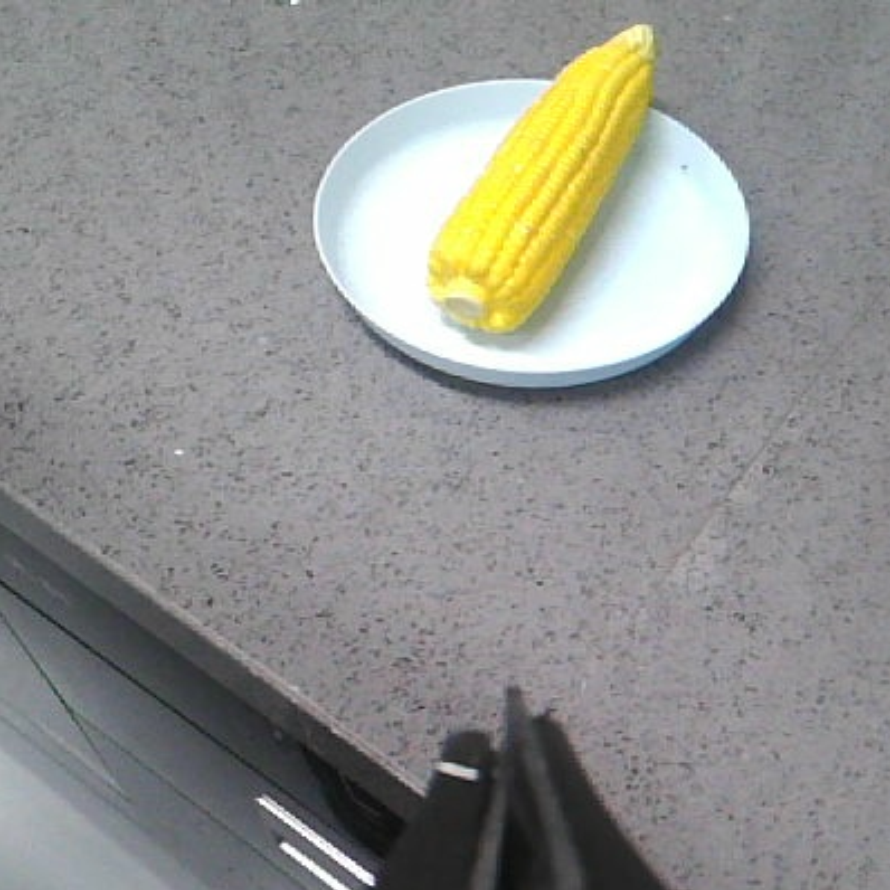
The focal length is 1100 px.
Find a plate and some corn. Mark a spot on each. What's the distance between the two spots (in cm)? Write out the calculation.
Plate: pixel (658, 262), depth ≈ 47.9 cm
Corn: pixel (513, 233), depth ≈ 42.3 cm
Difference across the image ≈ 6.4 cm
Depth difference = 47.9 − 42.3 = 5.6 cm
Total distance = √(difference across the image² + depth difference²) = √(6.4² + 5.6²) = 8.5 cm
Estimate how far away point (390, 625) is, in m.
0.38
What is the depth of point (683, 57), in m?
0.57
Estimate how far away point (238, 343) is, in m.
0.45
